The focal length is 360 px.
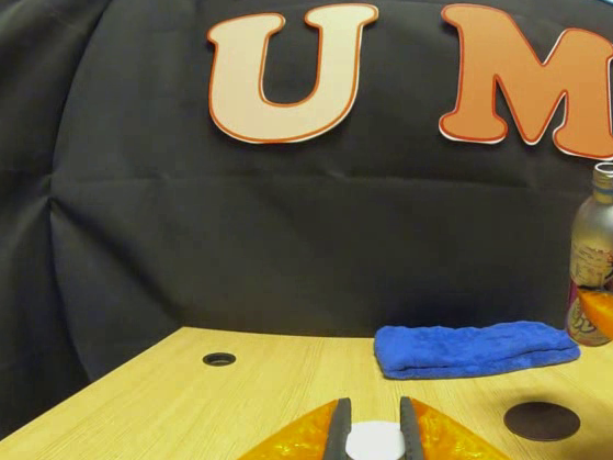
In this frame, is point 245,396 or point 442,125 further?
point 442,125

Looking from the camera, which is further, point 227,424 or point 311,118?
point 311,118

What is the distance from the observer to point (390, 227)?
0.59 m

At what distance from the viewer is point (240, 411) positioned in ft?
1.28

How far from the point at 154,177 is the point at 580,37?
35.72 inches

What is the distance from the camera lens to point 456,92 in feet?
1.75

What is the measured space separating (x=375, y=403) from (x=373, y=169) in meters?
0.42

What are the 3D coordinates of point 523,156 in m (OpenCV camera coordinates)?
(0.377, -0.159, 0.526)

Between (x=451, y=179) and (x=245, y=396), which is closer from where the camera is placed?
(x=245, y=396)

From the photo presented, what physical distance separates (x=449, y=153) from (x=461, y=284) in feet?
0.90

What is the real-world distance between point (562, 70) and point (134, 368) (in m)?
0.97

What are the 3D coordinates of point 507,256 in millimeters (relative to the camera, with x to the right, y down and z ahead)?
(363, 50, 562)

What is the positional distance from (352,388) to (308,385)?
65 mm

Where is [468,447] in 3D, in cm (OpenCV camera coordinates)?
(5.0, 8.1, 8.5)

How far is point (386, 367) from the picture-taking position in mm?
492

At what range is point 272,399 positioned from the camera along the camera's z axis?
42.6cm

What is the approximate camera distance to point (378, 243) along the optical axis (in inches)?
23.70

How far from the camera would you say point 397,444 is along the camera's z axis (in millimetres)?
97

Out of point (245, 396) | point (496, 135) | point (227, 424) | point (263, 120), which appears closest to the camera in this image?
point (227, 424)

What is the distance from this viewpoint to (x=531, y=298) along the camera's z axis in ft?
1.85

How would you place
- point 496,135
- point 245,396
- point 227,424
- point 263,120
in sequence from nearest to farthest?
point 227,424 < point 245,396 < point 496,135 < point 263,120

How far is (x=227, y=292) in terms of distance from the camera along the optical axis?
2.159ft

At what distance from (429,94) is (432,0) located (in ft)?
0.80
